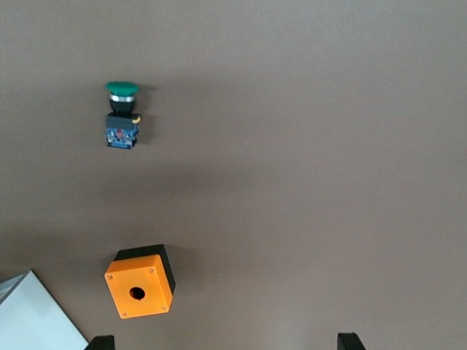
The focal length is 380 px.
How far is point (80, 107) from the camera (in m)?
0.483
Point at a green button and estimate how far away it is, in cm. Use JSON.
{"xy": [120, 89], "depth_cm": 44.9}
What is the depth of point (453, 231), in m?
0.560
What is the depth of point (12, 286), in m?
0.557
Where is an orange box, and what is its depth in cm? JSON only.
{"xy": [139, 279], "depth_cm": 51.4}
